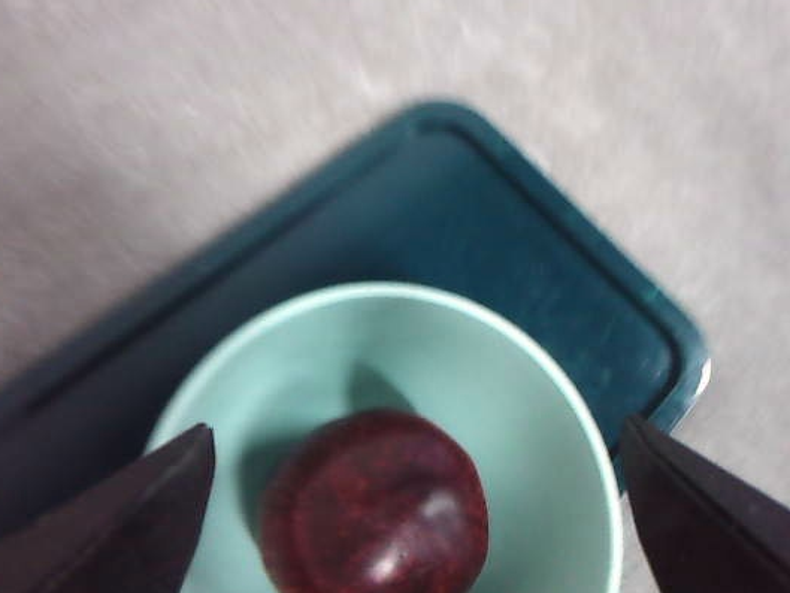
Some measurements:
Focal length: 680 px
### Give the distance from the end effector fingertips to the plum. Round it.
6 cm

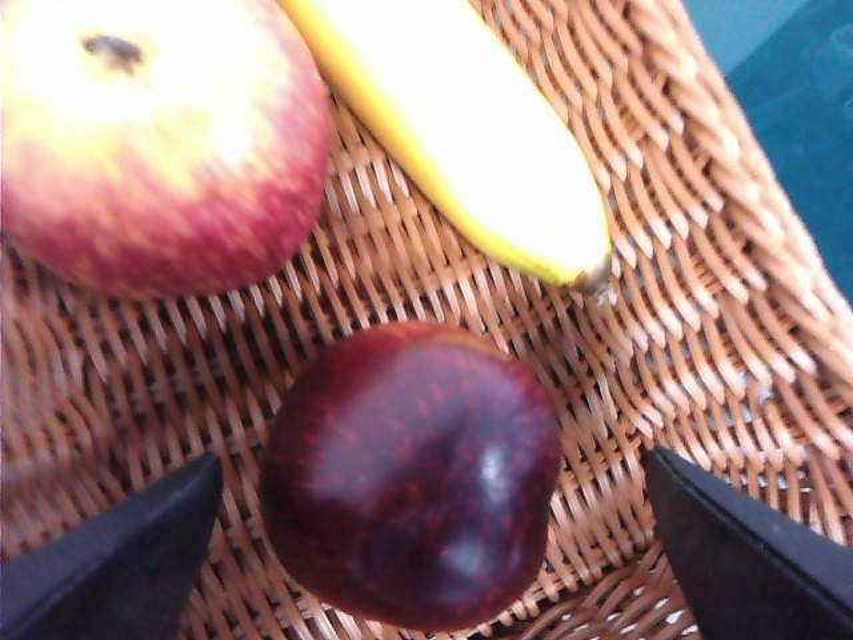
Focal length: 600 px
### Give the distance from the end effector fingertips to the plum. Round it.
2 cm

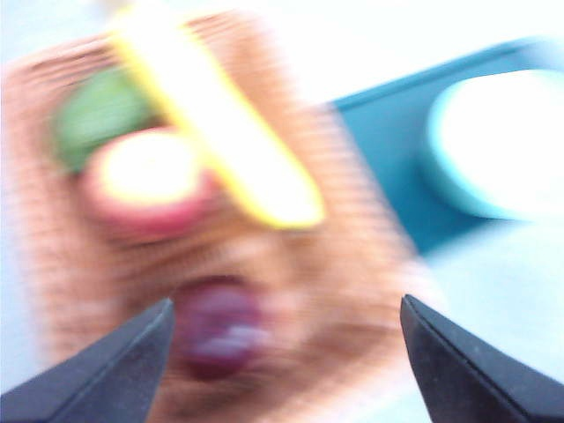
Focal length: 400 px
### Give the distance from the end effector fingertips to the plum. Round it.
11 cm

